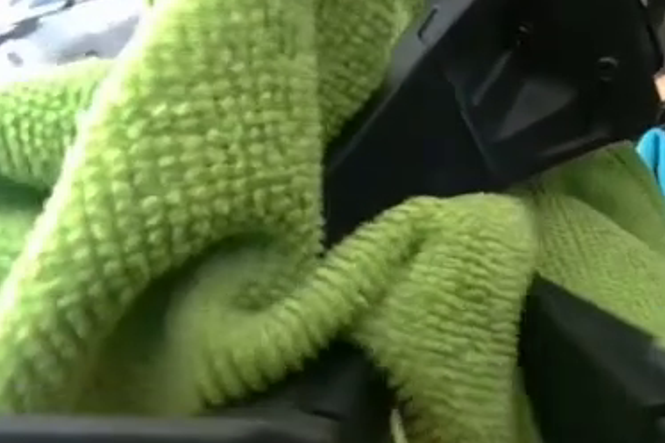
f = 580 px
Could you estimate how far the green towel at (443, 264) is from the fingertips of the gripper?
about 31 mm
